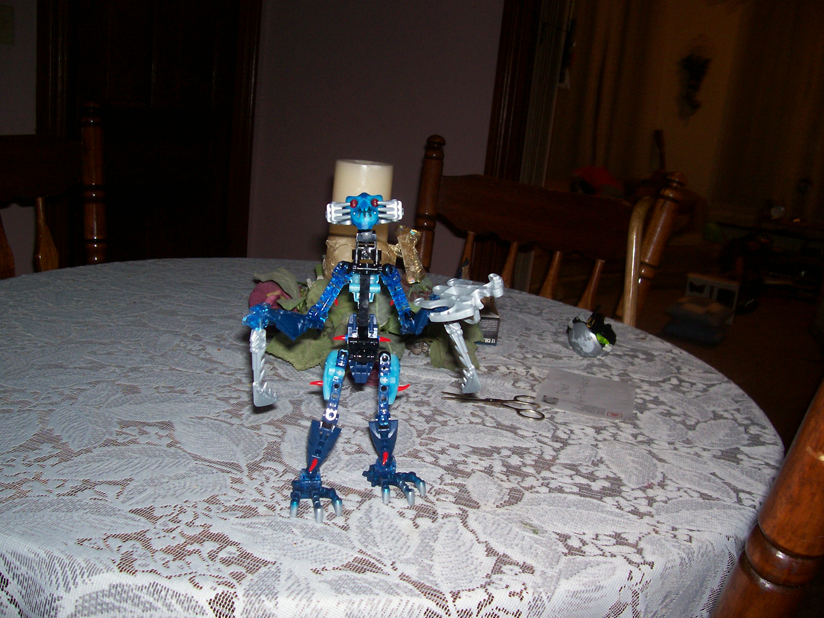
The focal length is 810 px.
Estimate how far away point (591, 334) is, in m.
1.099
